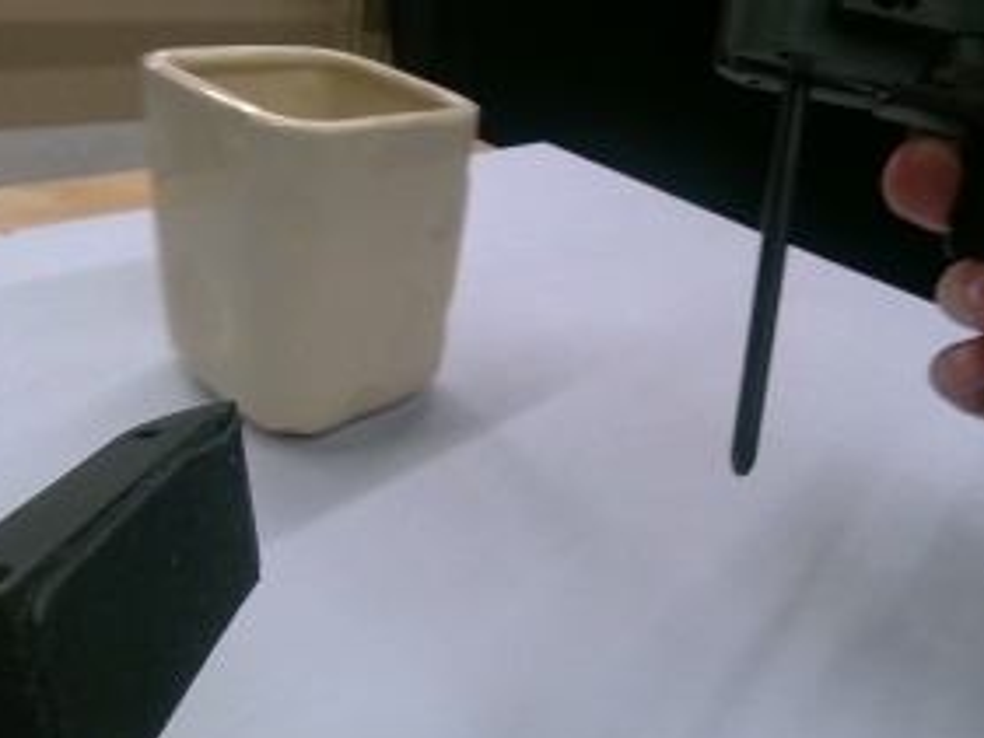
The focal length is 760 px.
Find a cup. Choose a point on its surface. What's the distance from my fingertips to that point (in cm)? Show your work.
Where the fingertips would meet: pixel (618, 463), depth ≈ 11.2 cm
Cup: pixel (306, 225), depth ≈ 21.0 cm
Ahead = object depth - fingertip depth = 21.0 - 11.2 = 9.8 cm
Right of the fingertips ≈ -7.7 cm
Down from the fingertips ≈ -6.0 cm
Total distance = √(ahead² + right² + down²) = √(9.8² + (-7.7)² + (-6.0)²) = 13.8 cm
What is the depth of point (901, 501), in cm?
29.8
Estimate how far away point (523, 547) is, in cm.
23.9
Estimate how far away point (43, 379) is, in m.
0.26
